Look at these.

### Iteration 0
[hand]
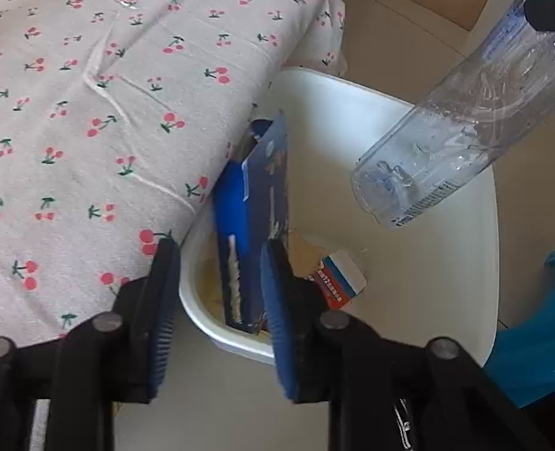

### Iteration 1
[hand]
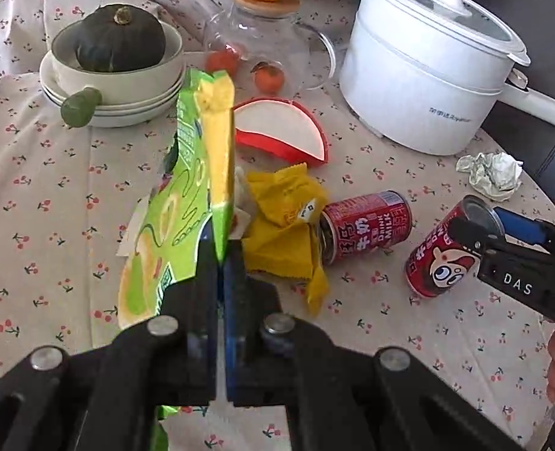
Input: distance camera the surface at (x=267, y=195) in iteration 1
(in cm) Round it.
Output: 31
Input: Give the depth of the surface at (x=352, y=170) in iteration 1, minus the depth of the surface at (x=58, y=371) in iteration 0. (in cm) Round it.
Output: 34
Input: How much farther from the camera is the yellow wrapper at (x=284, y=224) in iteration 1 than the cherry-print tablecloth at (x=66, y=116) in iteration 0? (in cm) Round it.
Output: 11
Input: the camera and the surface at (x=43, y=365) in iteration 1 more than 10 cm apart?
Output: nope
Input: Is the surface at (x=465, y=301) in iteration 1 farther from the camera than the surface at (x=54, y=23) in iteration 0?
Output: yep
